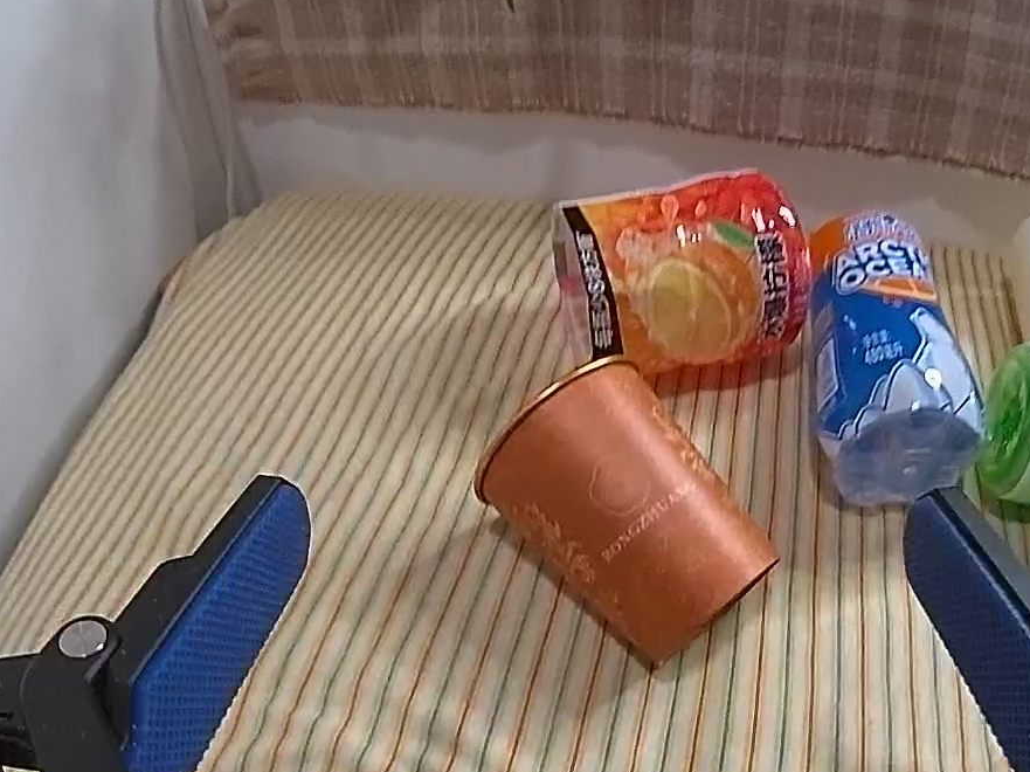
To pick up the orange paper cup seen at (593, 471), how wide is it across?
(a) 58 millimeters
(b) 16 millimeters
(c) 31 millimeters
(a) 58 millimeters
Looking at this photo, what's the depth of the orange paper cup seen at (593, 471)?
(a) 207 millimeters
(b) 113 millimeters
(a) 207 millimeters
